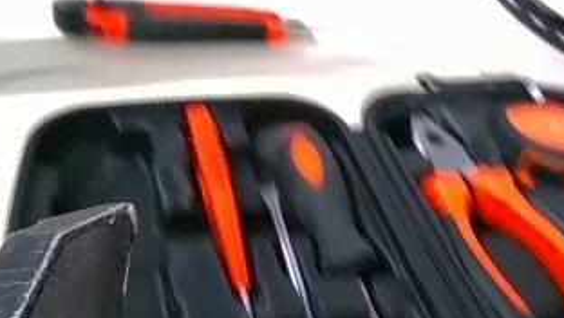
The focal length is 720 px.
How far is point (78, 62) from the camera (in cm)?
39.6
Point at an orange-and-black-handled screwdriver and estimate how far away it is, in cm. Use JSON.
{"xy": [120, 20], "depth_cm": 41.1}
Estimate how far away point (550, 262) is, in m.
0.280
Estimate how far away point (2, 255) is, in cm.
7.4
